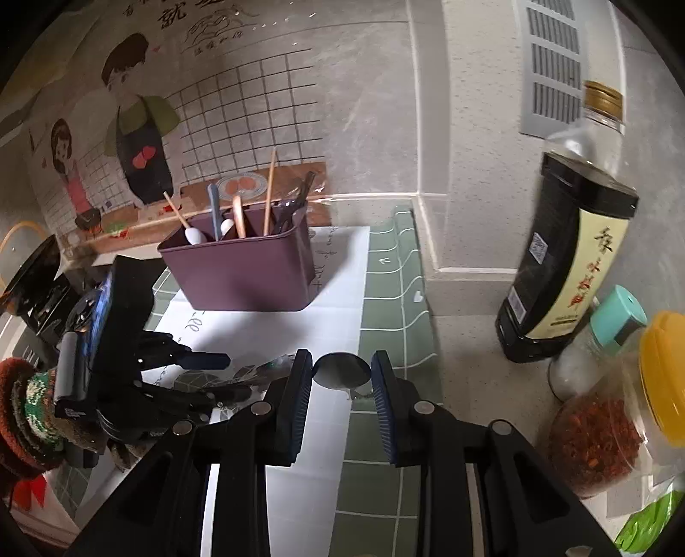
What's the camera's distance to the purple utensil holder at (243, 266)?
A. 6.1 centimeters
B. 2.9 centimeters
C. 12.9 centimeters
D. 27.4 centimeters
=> D. 27.4 centimeters
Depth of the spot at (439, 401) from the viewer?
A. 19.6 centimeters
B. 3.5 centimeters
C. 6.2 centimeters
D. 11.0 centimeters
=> A. 19.6 centimeters
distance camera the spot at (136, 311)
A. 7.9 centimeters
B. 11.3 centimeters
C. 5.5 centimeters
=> B. 11.3 centimeters
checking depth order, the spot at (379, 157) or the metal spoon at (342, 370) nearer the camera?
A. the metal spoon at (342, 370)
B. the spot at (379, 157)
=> A. the metal spoon at (342, 370)
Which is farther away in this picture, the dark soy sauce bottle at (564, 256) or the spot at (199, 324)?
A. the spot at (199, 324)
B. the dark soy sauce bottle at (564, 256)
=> A. the spot at (199, 324)
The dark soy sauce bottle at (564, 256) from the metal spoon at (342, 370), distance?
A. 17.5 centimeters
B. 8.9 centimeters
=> A. 17.5 centimeters
